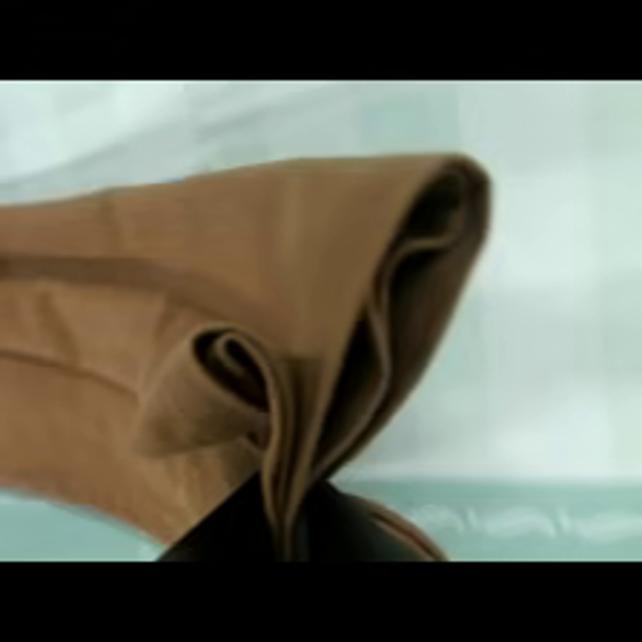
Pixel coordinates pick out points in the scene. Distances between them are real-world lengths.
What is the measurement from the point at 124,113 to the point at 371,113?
0.128m

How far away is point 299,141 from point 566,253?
115 millimetres

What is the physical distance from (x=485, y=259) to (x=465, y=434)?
74 mm

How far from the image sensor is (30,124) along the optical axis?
0.352 metres

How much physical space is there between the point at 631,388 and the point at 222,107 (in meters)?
0.202

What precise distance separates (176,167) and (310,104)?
0.252 feet

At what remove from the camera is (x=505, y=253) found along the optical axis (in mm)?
248

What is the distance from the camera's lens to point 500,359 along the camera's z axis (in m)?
0.261

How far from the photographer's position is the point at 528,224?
0.240m

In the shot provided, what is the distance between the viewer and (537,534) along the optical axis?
0.886 ft

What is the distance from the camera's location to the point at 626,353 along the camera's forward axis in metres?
0.237

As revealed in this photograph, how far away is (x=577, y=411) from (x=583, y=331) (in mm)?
32

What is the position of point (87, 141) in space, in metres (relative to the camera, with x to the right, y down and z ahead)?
(-0.097, -0.110, 0.335)

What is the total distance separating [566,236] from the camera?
0.773 feet

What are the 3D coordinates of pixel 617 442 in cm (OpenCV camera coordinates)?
(12.7, 3.2, 24.7)

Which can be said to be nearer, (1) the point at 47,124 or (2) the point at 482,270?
(2) the point at 482,270

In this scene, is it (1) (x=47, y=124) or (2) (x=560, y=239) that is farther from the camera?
(1) (x=47, y=124)

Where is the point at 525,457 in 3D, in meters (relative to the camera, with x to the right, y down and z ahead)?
(0.100, 0.041, 0.266)

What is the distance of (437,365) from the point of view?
0.898 ft

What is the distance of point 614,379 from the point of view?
241 mm
